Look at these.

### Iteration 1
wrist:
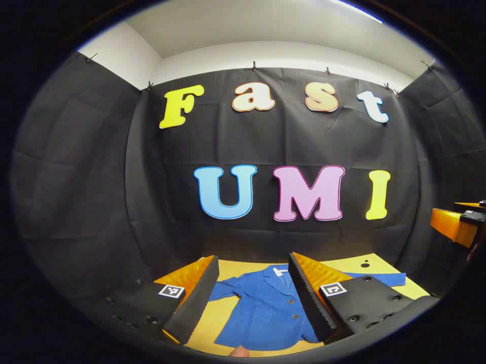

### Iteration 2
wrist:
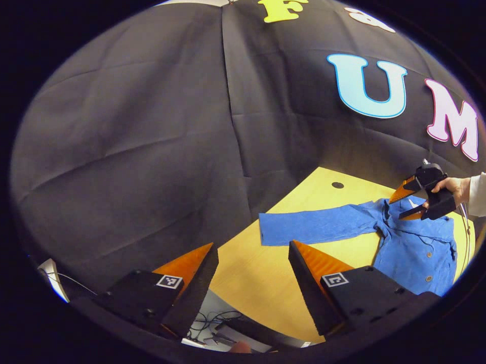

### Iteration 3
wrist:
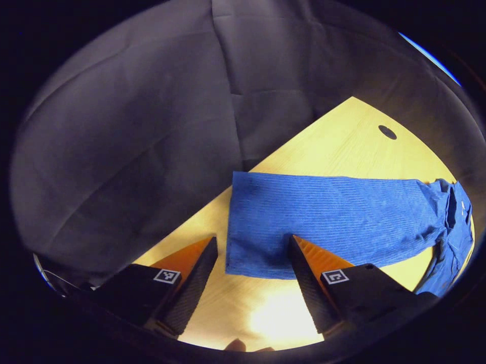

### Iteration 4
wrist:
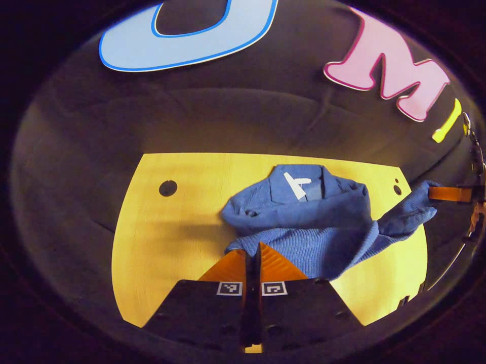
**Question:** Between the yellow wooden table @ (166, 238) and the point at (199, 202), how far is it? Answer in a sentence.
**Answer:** From the point at (199, 202) to the yellow wooden table @ (166, 238) it is 16.2 centimeters.

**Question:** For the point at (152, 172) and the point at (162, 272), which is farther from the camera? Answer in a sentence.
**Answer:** Given the point at (152, 172) and the point at (162, 272), the farther one from the lens is the point at (152, 172).

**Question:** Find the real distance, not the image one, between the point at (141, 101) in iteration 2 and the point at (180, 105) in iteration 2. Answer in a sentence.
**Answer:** Taking depth into account, the point at (141, 101) in iteration 2 and the point at (180, 105) in iteration 2 are 16.6 centimeters apart.

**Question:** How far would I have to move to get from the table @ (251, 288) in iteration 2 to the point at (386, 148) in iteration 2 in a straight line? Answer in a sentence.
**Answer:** The straight-line distance between the table @ (251, 288) in iteration 2 and the point at (386, 148) in iteration 2 is 77.0 centimeters.

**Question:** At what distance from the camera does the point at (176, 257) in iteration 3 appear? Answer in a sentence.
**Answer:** Looking through the camera, the point at (176, 257) in iteration 3 is about 10.4 centimeters away.

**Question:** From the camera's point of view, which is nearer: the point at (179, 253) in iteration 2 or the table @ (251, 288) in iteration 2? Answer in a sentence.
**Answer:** Looking at the point at (179, 253) in iteration 2 and the table @ (251, 288) in iteration 2, what sits nearer the lens is the table @ (251, 288) in iteration 2.

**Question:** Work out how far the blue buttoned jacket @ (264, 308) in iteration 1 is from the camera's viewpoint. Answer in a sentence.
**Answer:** The estimated depth of the blue buttoned jacket @ (264, 308) in iteration 1 from the camera is 41.9 centimeters.

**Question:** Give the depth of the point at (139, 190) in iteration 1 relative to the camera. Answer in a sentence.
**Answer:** In camera coordinates, the point at (139, 190) in iteration 1 has a depth of 86.8 centimeters.

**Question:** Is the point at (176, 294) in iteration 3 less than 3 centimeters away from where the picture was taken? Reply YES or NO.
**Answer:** NO

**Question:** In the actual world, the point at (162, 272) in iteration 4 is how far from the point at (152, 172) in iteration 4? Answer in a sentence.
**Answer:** The straight-line distance between the point at (162, 272) in iteration 4 and the point at (152, 172) in iteration 4 is 38.3 centimeters.

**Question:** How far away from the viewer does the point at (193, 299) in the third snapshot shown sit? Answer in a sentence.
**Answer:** The point at (193, 299) in the third snapshot shown has a depth from the camera of 7.2 centimeters.

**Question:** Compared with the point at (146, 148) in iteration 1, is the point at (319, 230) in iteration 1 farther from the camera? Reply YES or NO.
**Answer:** NO

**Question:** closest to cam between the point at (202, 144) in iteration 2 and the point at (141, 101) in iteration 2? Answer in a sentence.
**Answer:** Comparing the point at (202, 144) in iteration 2 and the point at (141, 101) in iteration 2, the smaller distance from the camera belongs to the point at (141, 101) in iteration 2.

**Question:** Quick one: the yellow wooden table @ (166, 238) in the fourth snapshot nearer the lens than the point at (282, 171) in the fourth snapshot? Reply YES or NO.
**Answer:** YES

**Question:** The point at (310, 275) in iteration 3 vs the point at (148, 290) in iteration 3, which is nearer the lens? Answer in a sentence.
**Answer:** Measured from the camera, the closer of the point at (310, 275) in iteration 3 and the point at (148, 290) in iteration 3 is the point at (148, 290) in iteration 3.

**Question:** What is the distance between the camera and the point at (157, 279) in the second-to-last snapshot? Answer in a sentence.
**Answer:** The z-distance from the camera to the point at (157, 279) in the second-to-last snapshot is 6.5 centimeters.

